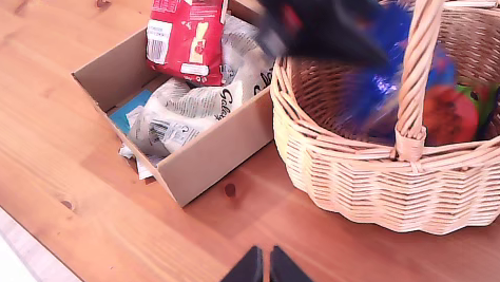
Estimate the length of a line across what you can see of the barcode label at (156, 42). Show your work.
Real size ≈ 4.5 cm
Opposite edges: (153, 62), (160, 21)
Apparent size = √((160 - 153)² + (62 - 21)²) = 42 px
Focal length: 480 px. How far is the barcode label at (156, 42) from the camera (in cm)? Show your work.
Distance = focal length × real size / apparent size = 480 × 4.5 / 42 = 51.4 cm
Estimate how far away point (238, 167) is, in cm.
48.8
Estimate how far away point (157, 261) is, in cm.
44.2
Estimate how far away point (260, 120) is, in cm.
45.1
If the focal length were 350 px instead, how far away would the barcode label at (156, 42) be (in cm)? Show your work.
Distance = focal length × real size / apparent size = 350 × 4.5 / 42 = 37.5 cm
